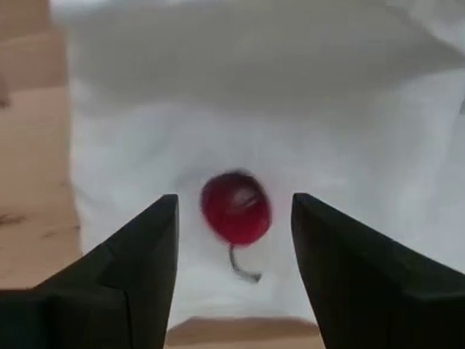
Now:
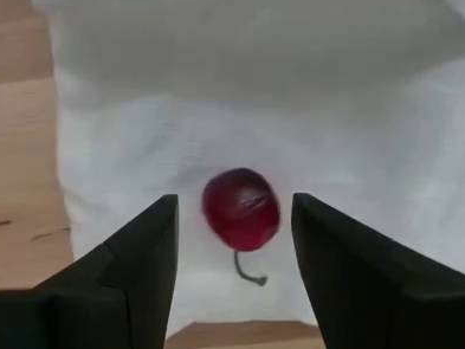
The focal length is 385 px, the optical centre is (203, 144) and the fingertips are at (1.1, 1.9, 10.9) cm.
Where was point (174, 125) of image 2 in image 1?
[176, 130]
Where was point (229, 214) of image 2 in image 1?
[225, 212]
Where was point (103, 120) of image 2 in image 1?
[112, 125]
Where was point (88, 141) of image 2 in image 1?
[98, 144]
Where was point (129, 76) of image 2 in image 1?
[136, 85]
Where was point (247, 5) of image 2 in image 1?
[241, 25]
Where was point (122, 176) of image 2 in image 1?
[128, 177]
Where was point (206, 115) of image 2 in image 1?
[204, 121]
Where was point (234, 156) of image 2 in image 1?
[230, 159]
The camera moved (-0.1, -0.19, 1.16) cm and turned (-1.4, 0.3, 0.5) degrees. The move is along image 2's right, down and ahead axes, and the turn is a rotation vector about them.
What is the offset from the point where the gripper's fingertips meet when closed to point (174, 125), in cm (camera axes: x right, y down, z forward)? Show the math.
Same point in image 1: (176, 130)
Lens distortion: small
With the camera's turn undone = (176, 130) rotated by (1.4, -0.3, -0.5) degrees = (174, 121)
Shift in y = 121 − 125 = -4 px, too small to triangulate
Estimated depth ≈ 11.1 cm
Right of the camera = (x − centre x) × depth ÷ focal length = (174 − 203) × 11.1 ÷ 385 = -0.8 cm
Down from the camera = (y − centre y) × depth ÷ focal length = (125 − 144) × 11.1 ÷ 385 = -0.5 cm
Offset = (right, down, depth) − fingertips = (-0.8, -0.5, 11.1) − (1.1, 1.9, 10.9) = (-1.9, -2.4, 0.2) cm
Between the fingers? no
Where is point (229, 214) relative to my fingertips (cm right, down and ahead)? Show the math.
Same point in image 1: (225, 212)
Lens distortion: small
With the camera's turn undone = (225, 212) rotated by (1.4, -0.3, -0.5) degrees = (223, 202)
Shift in y = 202 − 214 = -12 px
Pixels from centre = 202 − 144 = 58 px
Depth = (focal length × move down − pixels from centre × move ahead) ÷ shift = (385 × (-0.19) − 58 × 1.16) ÷ (-12) = (-73.15 − 67.28) ÷ (-12) = -140.43 ÷ (-12) = 11.7 cm
Right of the camera = (x − centre x) × depth ÷ focal length = (229 − 203) × 11.7 ÷ 385 = 0.8 cm
Down from the camera = (y − centre y) × depth ÷ focal length = (214 − 144) × 11.7 ÷ 385 = 2.1 cm
Offset = (right, down, depth) − fingertips = (0.8, 2.1, 11.7) − (1.1, 1.9, 10.9) = (-0.3, 0.2, 0.8) cm
Between the fingers? maybe
